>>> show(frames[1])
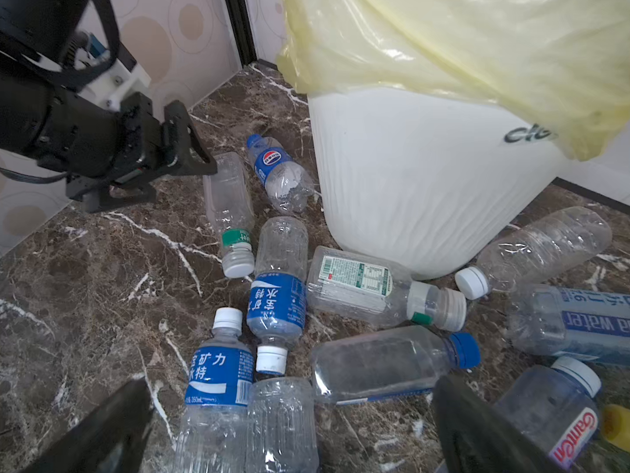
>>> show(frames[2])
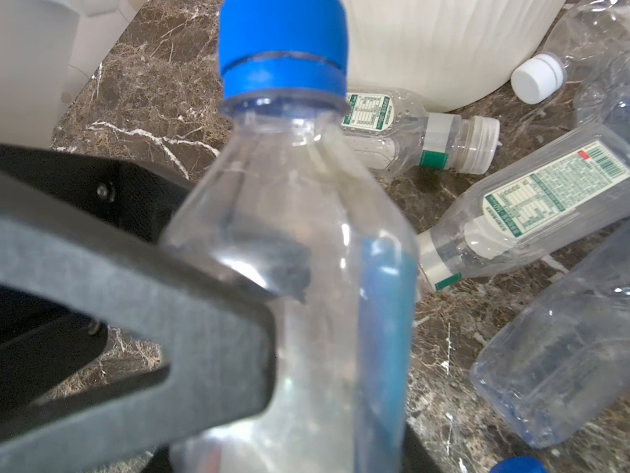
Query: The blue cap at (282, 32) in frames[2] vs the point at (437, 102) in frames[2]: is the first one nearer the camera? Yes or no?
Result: Yes
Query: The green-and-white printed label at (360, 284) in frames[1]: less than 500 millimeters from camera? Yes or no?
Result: Yes
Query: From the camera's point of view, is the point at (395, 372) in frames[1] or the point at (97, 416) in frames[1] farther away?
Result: Given the point at (97, 416) in frames[1] and the point at (395, 372) in frames[1], the farther one from the lens is the point at (395, 372) in frames[1].
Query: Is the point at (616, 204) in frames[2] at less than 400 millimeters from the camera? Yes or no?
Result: Yes
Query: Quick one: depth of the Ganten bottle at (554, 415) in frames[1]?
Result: The distance from the camera to the Ganten bottle at (554, 415) in frames[1] comes out to 261 millimeters.
